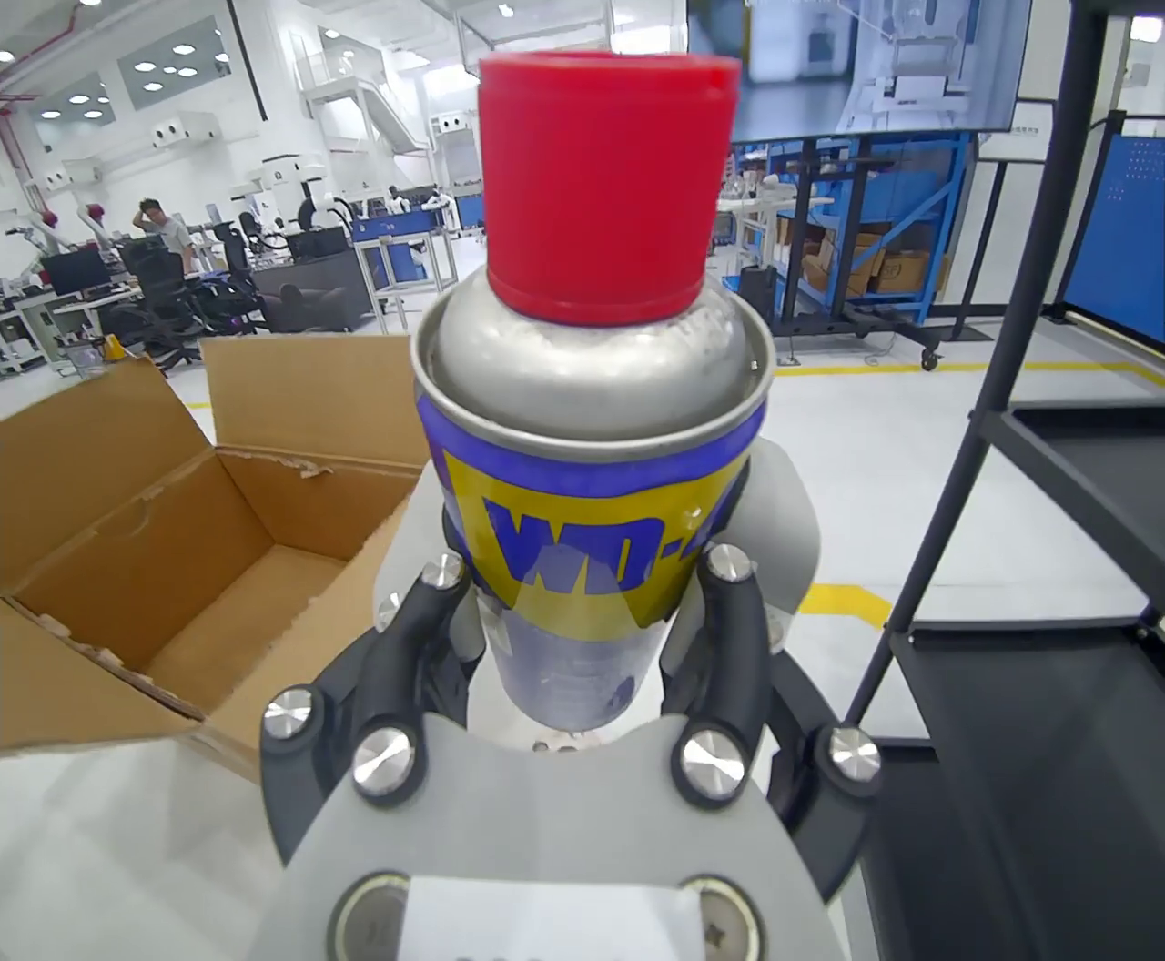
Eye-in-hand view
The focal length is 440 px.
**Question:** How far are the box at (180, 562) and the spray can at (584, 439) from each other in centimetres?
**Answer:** about 60.5 cm

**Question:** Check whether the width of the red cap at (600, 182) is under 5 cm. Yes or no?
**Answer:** yes

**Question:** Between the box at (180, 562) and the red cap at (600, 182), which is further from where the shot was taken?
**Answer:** the box

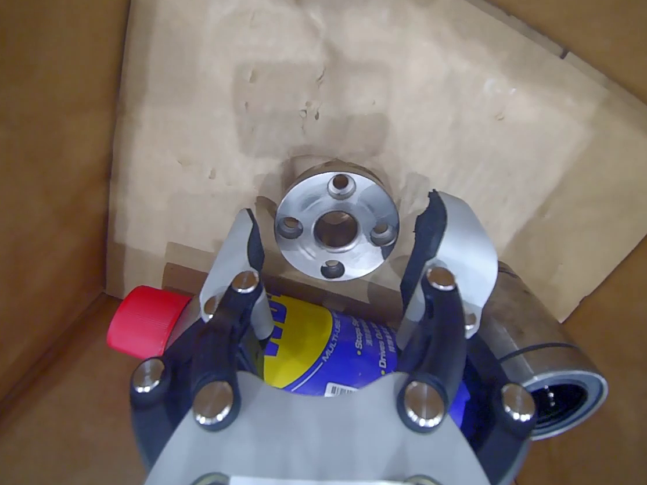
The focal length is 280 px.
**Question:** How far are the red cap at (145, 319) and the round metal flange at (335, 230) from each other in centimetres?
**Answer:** about 9.5 cm

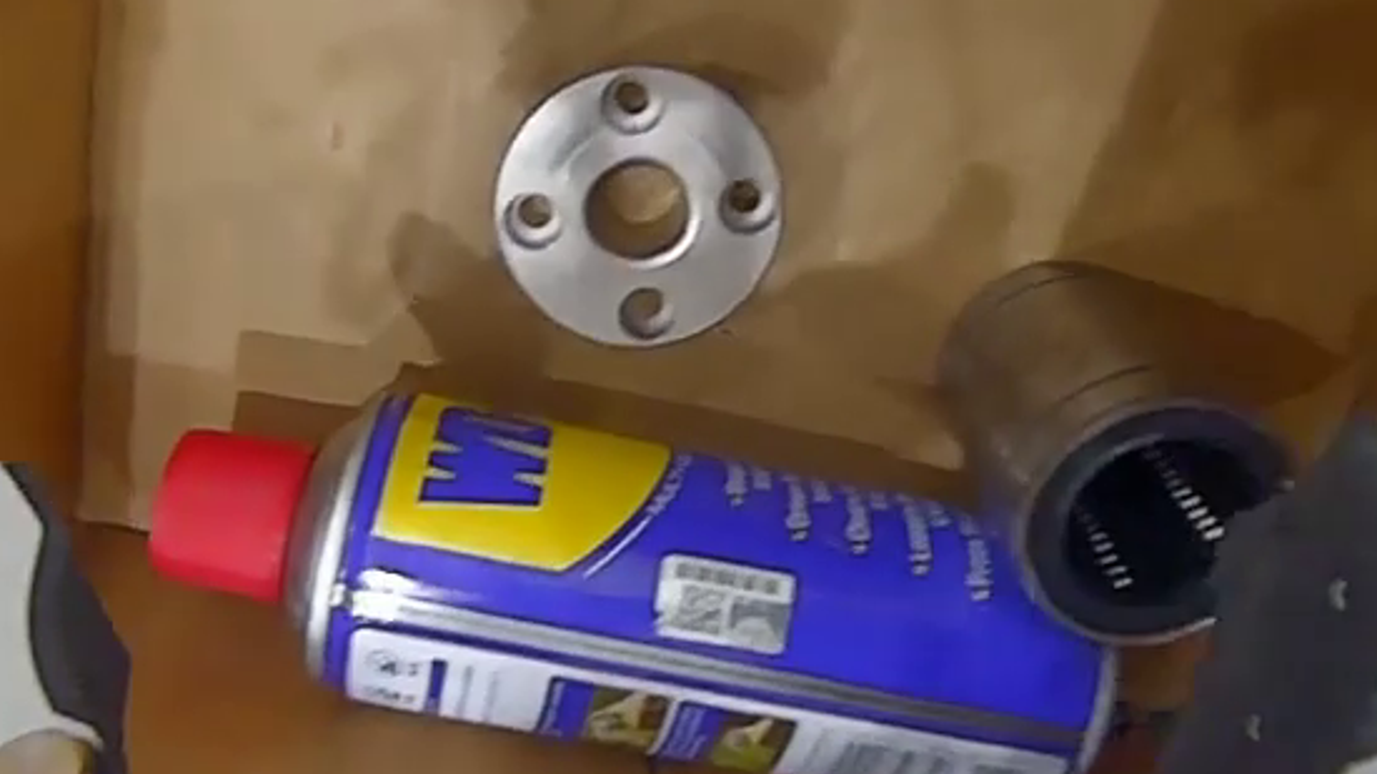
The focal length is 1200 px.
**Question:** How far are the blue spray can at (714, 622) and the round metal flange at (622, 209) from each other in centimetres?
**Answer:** about 8.4 cm

